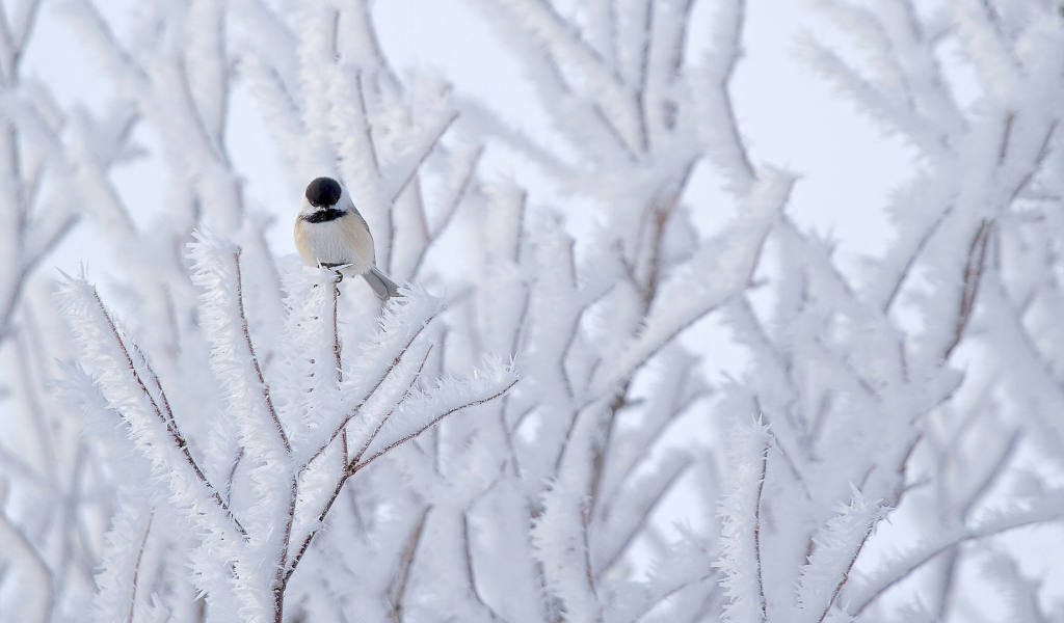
Estimate how far the surface at x=421, y=400 lies from the brown branch near x=167, y=420 in the physical scene.
a: 33 cm
b: 20 cm
Answer: b
From the camera, how far is the surface at x=421, y=400?
a: 161 cm
b: 281 cm
c: 53 cm
d: 92 cm
Answer: d
need distance the surface at x=746, y=509 to the branch near x=255, y=357
a: 42 cm
b: 27 cm
Answer: a
Distance of the surface at x=318, y=449 from the lens?
a: 90 cm
b: 148 cm
Answer: a
Estimate how far from the lens the branch near x=255, y=357 is.
a: 516 cm
b: 161 cm
c: 288 cm
d: 90 cm
Answer: d
Could you tell me how far apart the surface at x=318, y=449 and the surface at x=429, y=500 really are?
a: 149 cm
b: 40 cm
c: 77 cm
d: 21 cm
Answer: b
How far does the brown branch near x=167, y=420 lie from the point of view of this shot?
a: 90 cm
b: 346 cm
c: 176 cm
Answer: a
Estimate the camera's range to the surface at x=746, y=509.
a: 94 cm
b: 188 cm
c: 47 cm
d: 378 cm
Answer: a
